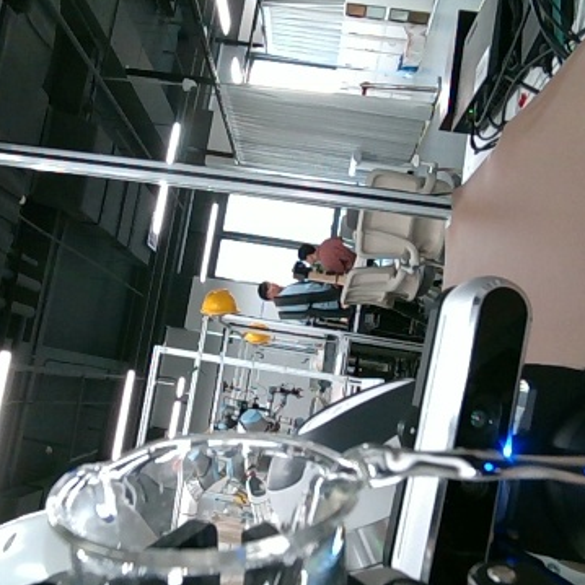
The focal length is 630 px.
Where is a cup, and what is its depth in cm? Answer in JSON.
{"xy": [204, 582], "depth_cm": 9.5}
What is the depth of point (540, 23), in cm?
76.2
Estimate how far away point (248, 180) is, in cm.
133.2
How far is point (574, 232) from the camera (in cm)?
64.1
